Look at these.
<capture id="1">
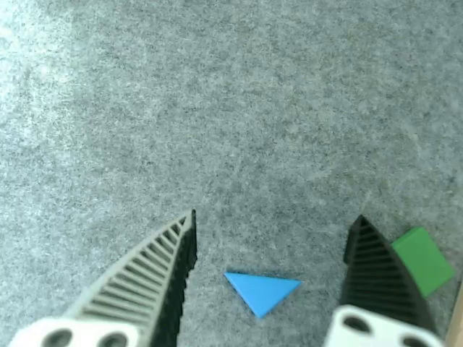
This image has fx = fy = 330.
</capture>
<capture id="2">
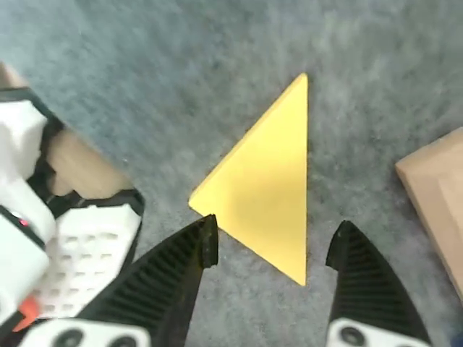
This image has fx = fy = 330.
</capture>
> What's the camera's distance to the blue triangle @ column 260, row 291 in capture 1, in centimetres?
17.9 cm
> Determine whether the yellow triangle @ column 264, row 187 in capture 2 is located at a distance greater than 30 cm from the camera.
No
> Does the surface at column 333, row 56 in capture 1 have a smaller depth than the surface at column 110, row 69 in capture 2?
No
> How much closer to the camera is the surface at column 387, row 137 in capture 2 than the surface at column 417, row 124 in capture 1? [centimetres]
5.6 cm
